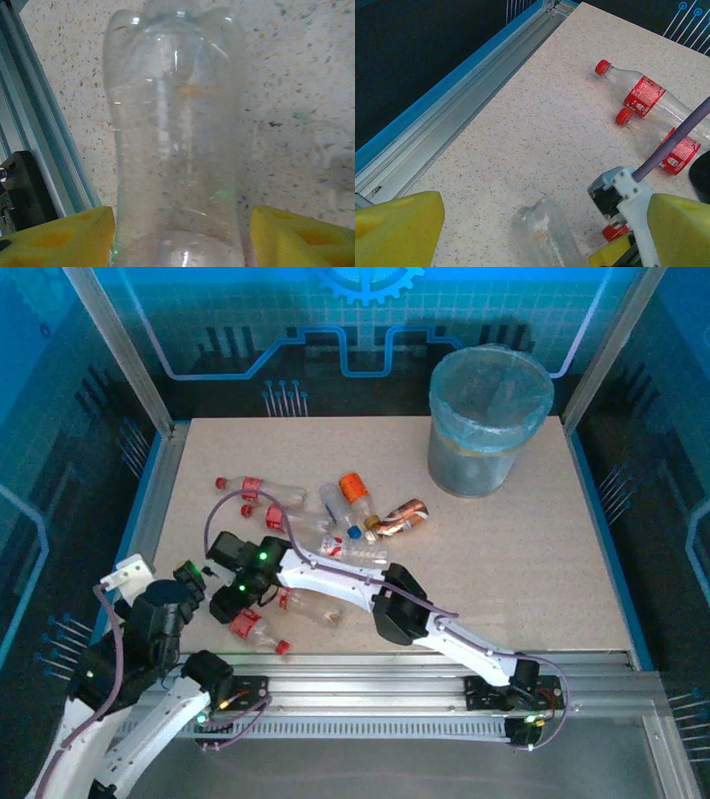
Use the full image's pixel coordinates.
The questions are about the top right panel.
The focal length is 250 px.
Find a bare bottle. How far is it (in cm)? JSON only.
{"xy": [545, 240], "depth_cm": 31.0}
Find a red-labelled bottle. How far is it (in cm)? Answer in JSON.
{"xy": [643, 93], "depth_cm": 42.3}
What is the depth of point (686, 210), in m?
0.074
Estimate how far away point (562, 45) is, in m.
0.552
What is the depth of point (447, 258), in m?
0.281
